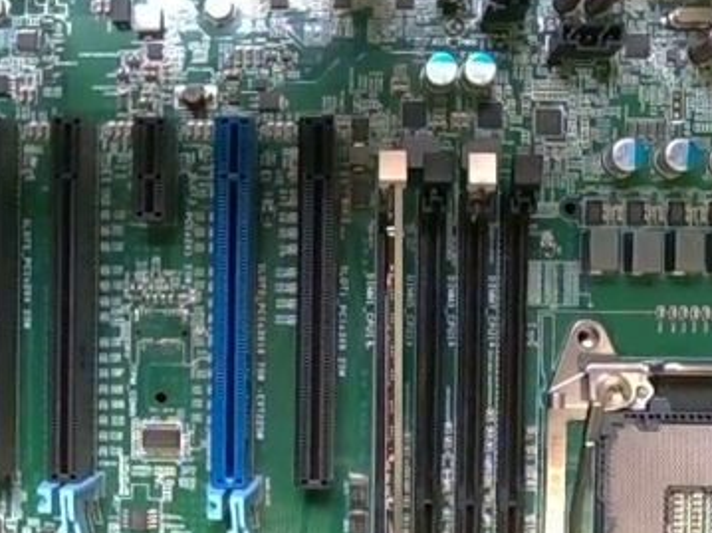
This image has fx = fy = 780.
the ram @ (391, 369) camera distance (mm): 192
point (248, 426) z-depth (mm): 194
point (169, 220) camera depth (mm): 194
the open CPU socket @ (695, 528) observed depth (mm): 194
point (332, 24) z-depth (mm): 200
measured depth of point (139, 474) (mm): 196
